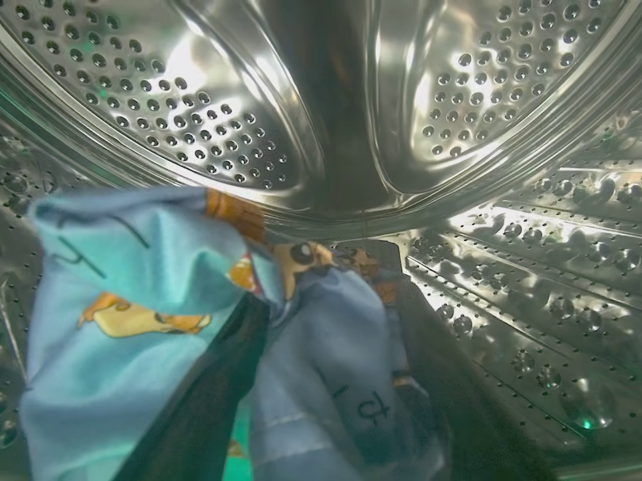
> Could you tell me how far apart pixel [336, 95] and pixel [622, 163] really are, in cm?
19.6 cm
> Could you tell me how far apart pixel [583, 196] and pixel [156, 157] really are, in cm?
32.7 cm
> Could you tell me how far apart pixel [160, 31] and pixel [3, 87] really are, in cm?
11.9 cm
